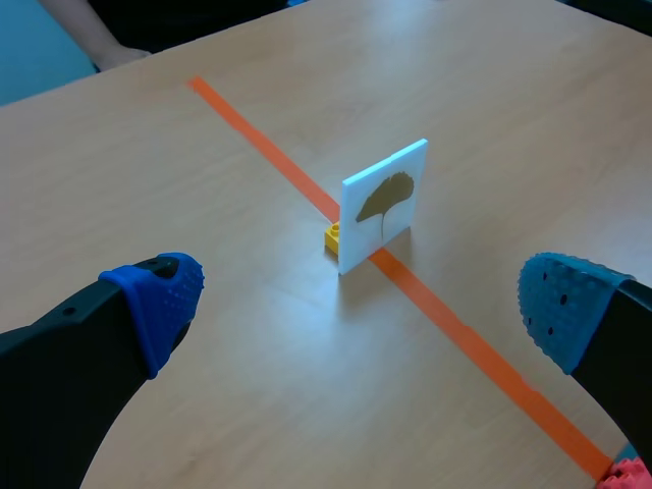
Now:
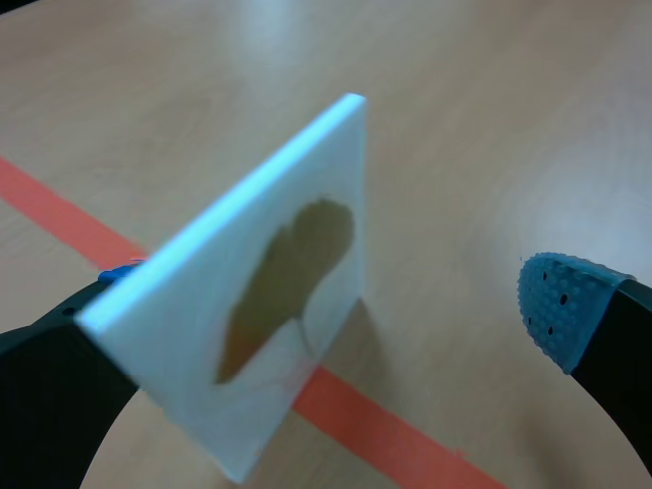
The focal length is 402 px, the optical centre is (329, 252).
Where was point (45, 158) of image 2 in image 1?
[268, 124]
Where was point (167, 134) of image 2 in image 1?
[331, 126]
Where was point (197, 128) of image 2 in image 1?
[347, 126]
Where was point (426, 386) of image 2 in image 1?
[427, 267]
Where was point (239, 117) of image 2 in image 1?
[371, 125]
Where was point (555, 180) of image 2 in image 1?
[531, 199]
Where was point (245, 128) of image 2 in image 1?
[373, 132]
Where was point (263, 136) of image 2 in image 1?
[382, 138]
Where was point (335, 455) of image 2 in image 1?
[382, 279]
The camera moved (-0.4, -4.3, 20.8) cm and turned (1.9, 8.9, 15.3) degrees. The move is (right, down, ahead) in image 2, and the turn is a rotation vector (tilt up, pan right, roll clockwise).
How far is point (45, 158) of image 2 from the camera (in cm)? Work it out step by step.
Same point in image 1: (268, 124)
Lens distortion: small
With the camera's turn undone = (268, 124) rotated by (-1.9, -8.9, -15.3) degrees = (172, 163)
Shift in x = 172 - 45 = 127 px
Pixels from centre = 172 - 329 = -157 px
Depth = (focal length × move right - pixels from centre × move ahead) / shift = (402 × (-0.4) - (-157) × 20.8) / 127 = (-160.8 - (-3265.6)) / 127 = 3104.8 / 127 = 24.4 cm
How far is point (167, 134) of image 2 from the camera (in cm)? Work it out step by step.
Same point in image 1: (331, 126)
Lens distortion: small
With the camera's turn undone = (331, 126) rotated by (-1.9, -8.9, -15.3) degrees = (237, 151)
Shift in x = 237 - 167 = 70 px
Pixels from centre = 237 - 329 = -92 px
Depth = (focal length × move right - pixels from centre × move ahead) / shift = (402 × (-0.4) - (-92) × 20.8) / 70 = (-160.8 - (-1913.6)) / 70 = 1752.8 / 70 = 25.0 cm
